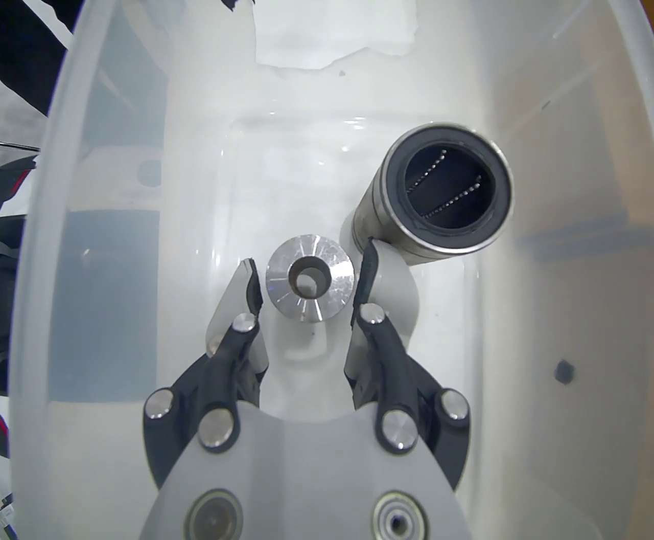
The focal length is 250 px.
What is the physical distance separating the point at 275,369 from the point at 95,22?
0.17 metres

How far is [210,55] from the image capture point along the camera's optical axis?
0.17m

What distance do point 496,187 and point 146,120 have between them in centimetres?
21.1

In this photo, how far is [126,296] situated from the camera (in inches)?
6.04

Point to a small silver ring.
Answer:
(331, 265)

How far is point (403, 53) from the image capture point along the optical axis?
0.17 metres

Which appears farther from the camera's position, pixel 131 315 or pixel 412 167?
pixel 131 315

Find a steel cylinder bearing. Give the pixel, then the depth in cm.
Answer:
[378, 208], 9.5 cm

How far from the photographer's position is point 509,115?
0.13 meters

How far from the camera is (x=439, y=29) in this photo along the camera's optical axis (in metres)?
0.17

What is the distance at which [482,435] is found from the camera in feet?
0.46

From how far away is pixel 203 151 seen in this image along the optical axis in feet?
0.54

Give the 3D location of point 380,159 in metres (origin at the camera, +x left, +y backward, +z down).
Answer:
(-0.042, -0.162, -0.068)

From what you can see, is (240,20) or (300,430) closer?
(300,430)

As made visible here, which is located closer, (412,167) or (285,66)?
(412,167)

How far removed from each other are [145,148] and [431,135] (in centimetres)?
17.8

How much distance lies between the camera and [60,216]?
62 mm

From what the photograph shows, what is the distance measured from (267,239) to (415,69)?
0.539ft

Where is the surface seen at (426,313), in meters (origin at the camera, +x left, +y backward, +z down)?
(-0.068, -0.151, 0.033)
